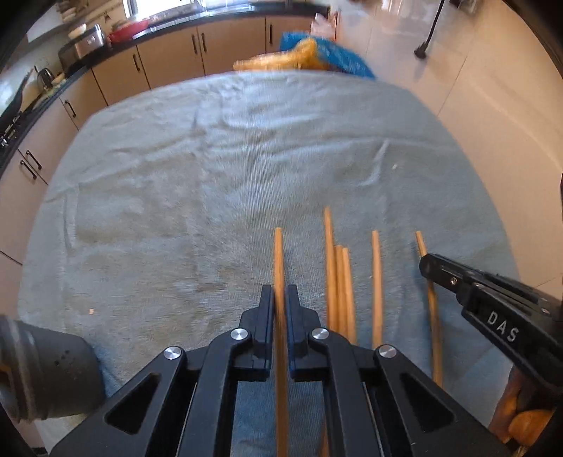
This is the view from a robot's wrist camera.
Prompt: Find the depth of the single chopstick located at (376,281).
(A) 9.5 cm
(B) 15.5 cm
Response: (B)

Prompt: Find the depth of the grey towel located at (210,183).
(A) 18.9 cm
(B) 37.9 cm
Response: (A)

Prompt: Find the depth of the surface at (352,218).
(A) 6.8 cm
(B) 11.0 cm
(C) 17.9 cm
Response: (C)

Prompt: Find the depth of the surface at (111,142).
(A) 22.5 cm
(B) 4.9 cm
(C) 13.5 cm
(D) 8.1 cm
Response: (A)

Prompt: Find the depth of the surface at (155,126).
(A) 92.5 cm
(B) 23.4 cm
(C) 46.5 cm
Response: (B)

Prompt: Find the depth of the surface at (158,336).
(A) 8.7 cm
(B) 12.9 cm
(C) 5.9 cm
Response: (B)

